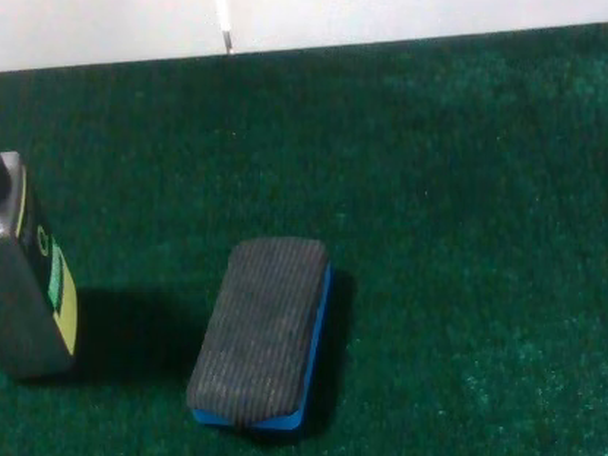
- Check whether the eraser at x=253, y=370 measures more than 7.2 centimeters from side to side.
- Nope.
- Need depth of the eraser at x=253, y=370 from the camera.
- 42.9 centimeters.
